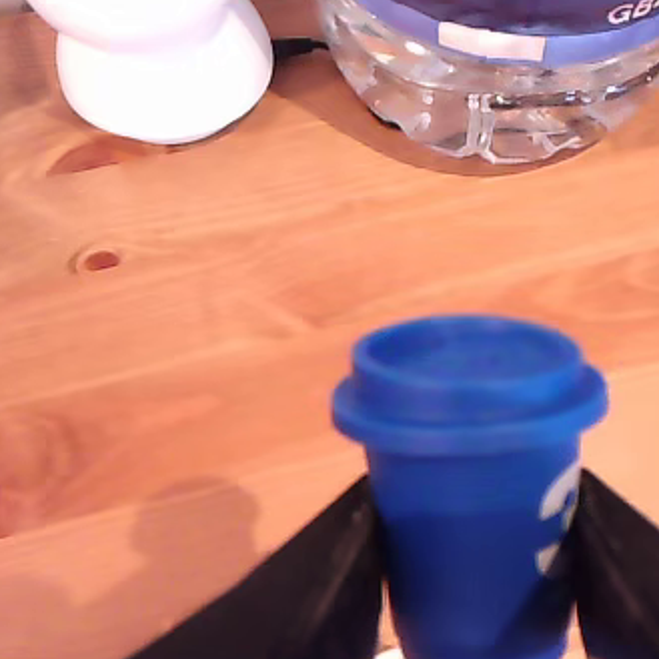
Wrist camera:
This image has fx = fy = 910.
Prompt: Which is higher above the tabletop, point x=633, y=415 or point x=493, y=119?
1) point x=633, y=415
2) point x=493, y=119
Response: 2)

